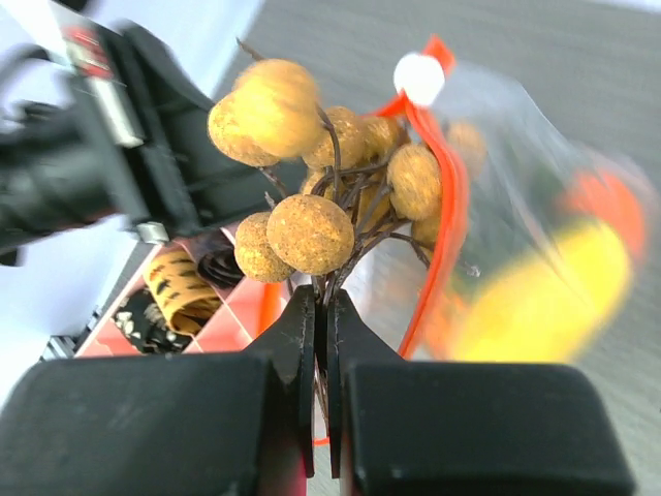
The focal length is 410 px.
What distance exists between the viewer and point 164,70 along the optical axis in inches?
7.34

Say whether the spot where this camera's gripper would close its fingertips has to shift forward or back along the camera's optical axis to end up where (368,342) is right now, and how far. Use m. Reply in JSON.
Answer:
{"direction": "back", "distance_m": 0.058}

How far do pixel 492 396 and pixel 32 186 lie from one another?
0.22 meters

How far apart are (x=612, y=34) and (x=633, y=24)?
0.02 metres

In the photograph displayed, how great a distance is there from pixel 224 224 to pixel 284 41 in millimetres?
446

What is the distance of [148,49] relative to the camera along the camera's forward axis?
18.3 centimetres

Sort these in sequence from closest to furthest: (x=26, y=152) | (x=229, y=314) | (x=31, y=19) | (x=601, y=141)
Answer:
(x=31, y=19) → (x=26, y=152) → (x=601, y=141) → (x=229, y=314)

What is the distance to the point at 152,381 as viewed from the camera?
1.34 inches

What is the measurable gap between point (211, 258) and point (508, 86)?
0.37m

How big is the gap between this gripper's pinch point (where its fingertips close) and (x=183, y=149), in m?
0.11

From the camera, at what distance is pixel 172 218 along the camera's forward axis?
20.0 centimetres

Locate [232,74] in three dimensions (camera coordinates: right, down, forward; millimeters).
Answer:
(-148, -257, 601)

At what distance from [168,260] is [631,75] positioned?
1.655ft

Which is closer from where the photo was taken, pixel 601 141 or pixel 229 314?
pixel 601 141

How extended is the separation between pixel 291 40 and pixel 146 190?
450 mm

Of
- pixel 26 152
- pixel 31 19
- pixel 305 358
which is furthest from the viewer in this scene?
pixel 26 152

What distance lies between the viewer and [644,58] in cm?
36.6

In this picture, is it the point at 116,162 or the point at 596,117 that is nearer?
the point at 116,162

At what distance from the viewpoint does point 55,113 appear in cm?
19.6

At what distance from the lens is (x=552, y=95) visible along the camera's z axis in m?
0.40

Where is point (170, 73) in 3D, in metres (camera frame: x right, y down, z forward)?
(-0.076, -0.082, 0.190)

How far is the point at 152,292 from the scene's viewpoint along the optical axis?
18.01 inches

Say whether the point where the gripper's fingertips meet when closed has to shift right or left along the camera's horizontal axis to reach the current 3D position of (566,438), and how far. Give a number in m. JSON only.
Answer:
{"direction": "right", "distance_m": 0.021}

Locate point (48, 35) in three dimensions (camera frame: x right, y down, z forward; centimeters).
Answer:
(-11.8, -8.8, 16.6)

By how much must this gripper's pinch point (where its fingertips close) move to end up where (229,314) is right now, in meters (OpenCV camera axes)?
(-0.115, 0.059, 0.316)

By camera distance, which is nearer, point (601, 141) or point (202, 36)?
point (601, 141)

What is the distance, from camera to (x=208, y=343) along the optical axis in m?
0.47
